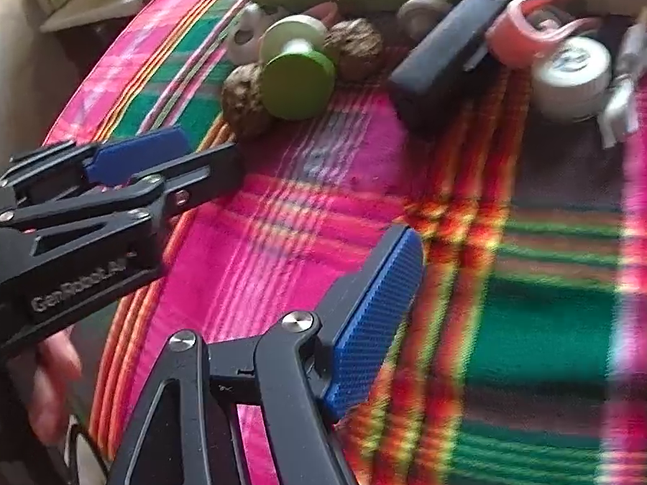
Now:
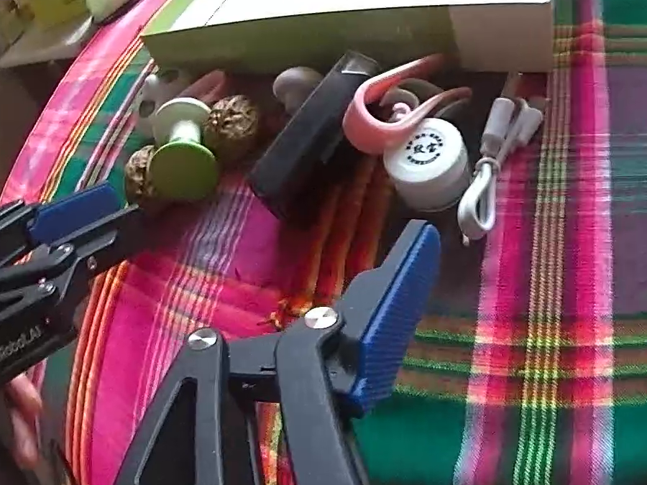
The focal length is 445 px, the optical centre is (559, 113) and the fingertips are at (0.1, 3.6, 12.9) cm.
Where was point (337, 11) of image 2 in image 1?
out of view
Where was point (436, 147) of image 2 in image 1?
[583, 59]
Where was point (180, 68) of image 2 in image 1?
[280, 4]
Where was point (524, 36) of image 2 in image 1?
out of view
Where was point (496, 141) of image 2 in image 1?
[634, 61]
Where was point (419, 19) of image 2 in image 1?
out of view
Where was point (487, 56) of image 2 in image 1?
out of view
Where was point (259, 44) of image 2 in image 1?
out of view
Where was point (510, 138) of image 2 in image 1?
[643, 63]
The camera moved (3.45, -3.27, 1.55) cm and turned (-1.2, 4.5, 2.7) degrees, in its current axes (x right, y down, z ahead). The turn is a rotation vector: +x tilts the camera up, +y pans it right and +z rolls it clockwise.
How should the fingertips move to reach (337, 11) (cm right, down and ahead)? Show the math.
Same point in image 1: out of view, so can't triangulate
Depth by eye ≈ 16.1 cm
Right of the camera ≈ -9.0 cm
Down from the camera ≈ -4.1 cm
Offset = (right, down, depth) - fingertips = (-9.0, -4.1, 16.1) - (0.1, 3.6, 12.9) = (-9.1, -7.7, 3.2) cm
If I closed now, would that point be between the fingertips? no
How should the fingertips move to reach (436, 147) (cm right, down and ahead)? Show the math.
Same point in image 1: (583, 59)
Lens distortion: small
Without the rotation = (583, 59) rotated by (1.2, -4.5, -2.7) degrees = (545, 49)
Parallax in x = 545 - 436 = 109 px
Pixels from centre = 545 - 559 = -14 px
Depth = (focal length * move right - pixels from centre * move ahead) / parallax = (445 * 3.45 - (-14) * 1.55) / 109 = (1535.25 - (-21.7)) / 109 = 1556.95 / 109 = 14.3 cm
Right of the camera = (x - centre x) * depth / focal length = (436 - 559) * 14.3 / 445 = -4.0 cm
Down from the camera = (y - centre y) * depth / focal length = (147 - 113) * 14.3 / 445 = 1.1 cm
Offset = (right, down, depth) - fingertips = (-4.0, 1.1, 14.3) - (0.1, 3.6, 12.9) = (-4.1, -2.5, 1.4) cm
If I closed now, would that point be between the fingertips? no
